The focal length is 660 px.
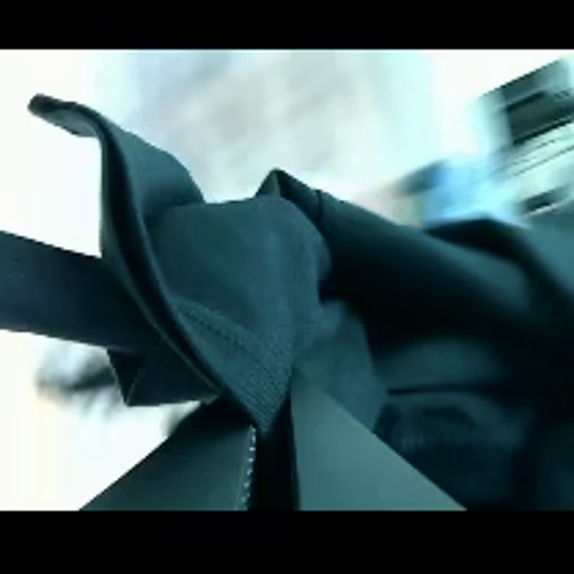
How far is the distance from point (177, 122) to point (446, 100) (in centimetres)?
59.6

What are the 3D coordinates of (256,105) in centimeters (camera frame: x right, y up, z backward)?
(-3.2, 19.5, -70.8)

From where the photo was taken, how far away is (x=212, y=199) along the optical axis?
2.083 feet

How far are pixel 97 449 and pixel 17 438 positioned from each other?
63 mm

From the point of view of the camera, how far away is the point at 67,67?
532 millimetres

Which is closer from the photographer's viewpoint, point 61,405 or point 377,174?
point 61,405

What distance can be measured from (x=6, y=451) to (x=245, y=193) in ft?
1.121

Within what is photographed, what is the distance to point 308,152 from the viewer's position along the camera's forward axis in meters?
0.765

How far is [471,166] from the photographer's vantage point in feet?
2.878

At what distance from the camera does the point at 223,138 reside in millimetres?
661

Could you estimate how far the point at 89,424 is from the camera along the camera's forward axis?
489 mm

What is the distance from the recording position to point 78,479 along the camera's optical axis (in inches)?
18.62

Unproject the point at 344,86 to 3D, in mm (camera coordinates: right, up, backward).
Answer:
(74, 256, -846)

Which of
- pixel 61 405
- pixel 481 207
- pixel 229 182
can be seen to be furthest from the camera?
pixel 481 207

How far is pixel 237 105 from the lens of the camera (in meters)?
0.684

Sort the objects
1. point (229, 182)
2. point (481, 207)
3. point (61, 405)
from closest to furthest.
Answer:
point (61, 405)
point (229, 182)
point (481, 207)

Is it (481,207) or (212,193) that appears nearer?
(212,193)

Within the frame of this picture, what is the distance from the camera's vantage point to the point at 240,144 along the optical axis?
0.679m

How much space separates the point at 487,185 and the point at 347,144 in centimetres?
23.5

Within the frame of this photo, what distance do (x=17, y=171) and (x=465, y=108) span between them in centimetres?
83.5

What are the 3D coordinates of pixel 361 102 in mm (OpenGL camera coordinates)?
(97, 242, -869)

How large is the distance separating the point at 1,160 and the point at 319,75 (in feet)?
1.454
